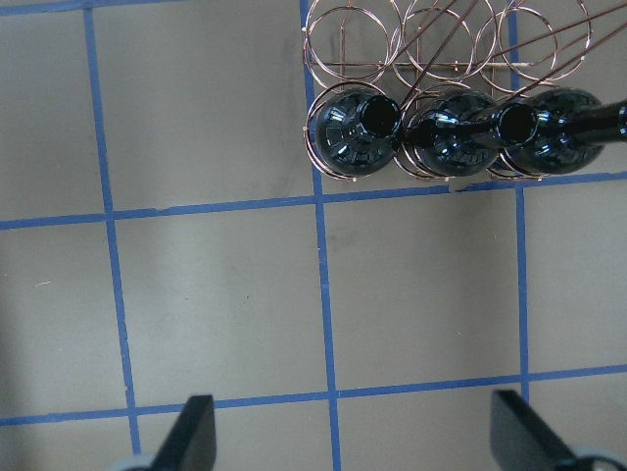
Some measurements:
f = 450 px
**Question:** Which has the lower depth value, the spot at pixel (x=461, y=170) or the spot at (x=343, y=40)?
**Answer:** The spot at pixel (x=461, y=170)

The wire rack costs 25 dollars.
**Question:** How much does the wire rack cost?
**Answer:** The wire rack costs 25 dollars.

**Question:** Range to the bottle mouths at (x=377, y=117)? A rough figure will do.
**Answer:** 33 cm

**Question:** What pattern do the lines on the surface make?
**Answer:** A grid of squares

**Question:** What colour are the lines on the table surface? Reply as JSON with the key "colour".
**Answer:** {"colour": "blue"}

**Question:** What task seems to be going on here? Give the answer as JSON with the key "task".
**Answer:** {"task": "handling dark bottles in a wire rack"}

